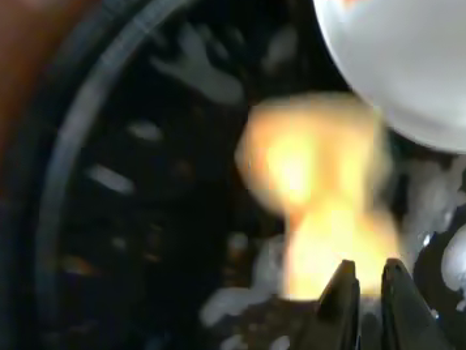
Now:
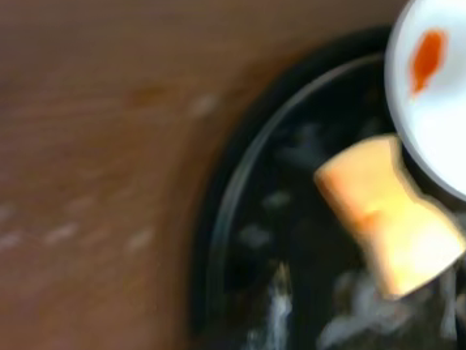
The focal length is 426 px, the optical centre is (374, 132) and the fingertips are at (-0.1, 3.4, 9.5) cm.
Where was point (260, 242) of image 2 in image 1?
[119, 190]
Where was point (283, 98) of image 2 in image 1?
out of view
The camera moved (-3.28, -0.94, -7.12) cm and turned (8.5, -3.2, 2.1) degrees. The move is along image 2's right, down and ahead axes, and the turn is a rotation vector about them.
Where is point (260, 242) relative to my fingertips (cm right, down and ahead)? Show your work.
Same point in image 1: (119, 190)
Lens distortion: small
Corrected for the turn = (119, 190) rotated by (-8.5, 3.2, -2.1) degrees = (146, 262)
Shift in x = 146 - 260 = -114 px
Pixels from centre = 146 - 374 = -228 px
Depth = (focal length · move right - pixels from centre · move ahead) / shift = (426 · (-3.28) - (-228) · (-7.12)) / (-114) = (-1397.28 - 1623.36) / (-114) = -3020.64 / (-114) = 26.5 cm
Right of the camera = (x - centre x) · depth / focal length = (260 - 374) · 26.5 / 426 = -7.1 cm
Down from the camera = (y - centre y) · depth / focal length = (242 - 132) · 26.5 / 426 = 6.8 cm
From the fingertips = (right, down, depth) - fingertips = (-7.1, 6.8, 26.5) - (-0.1, 3.4, 9.5) = (-7.0, 3.4, 17.0) cm
Between the fingers? no
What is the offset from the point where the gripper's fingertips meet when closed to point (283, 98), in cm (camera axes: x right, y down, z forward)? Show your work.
Same point in image 1: out of view, so can't triangulate
Depth by eye ≈ 28.6 cm
Right of the camera = (x - centre x) · depth / focal length = (283 - 374) · 28.6 / 426 = -6.1 cm
Down from the camera = (y - centre y) · depth / focal length = (98 - 132) · 28.6 / 426 = -2.3 cm
From the fingertips = (right, down, depth) - fingertips = (-6.1, -2.3, 28.6) - (-0.1, 3.4, 9.5) = (-6.0, -5.7, 19.1) cm
Between the fingers? no
